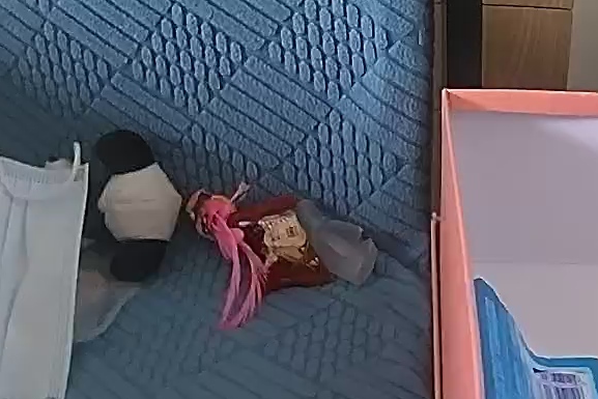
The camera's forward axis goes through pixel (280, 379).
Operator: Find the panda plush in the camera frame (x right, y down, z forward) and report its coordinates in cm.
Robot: (-9.2, -6.2, 48.6)
